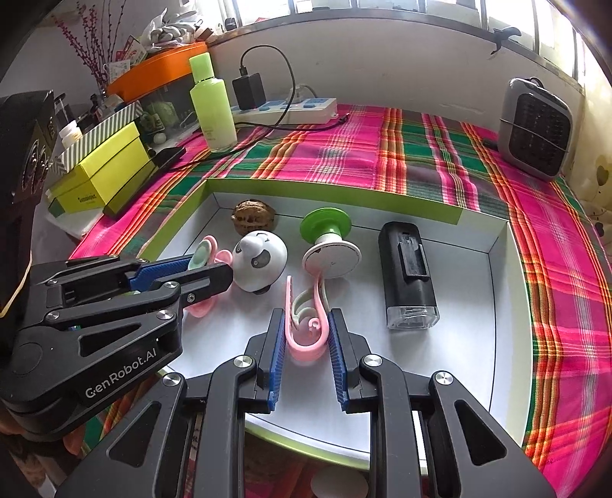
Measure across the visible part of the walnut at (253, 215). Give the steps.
Physical span ≈ 3.2 cm
Edge pixels: (232, 220), (275, 212)
Span in the image = √((275 - 232)² + (220 - 212)²) = 44 px
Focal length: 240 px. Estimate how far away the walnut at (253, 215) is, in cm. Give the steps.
Depth = focal length × physical span / span in the image = 240 × 3.2 / 44 = 17.5 cm
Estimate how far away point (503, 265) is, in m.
0.111
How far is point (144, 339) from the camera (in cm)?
6.2
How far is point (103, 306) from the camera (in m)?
0.068
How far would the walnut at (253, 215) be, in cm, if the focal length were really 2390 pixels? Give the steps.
Depth = focal length × physical span / span in the image = 2390 × 3.2 / 44 = 173.8 cm
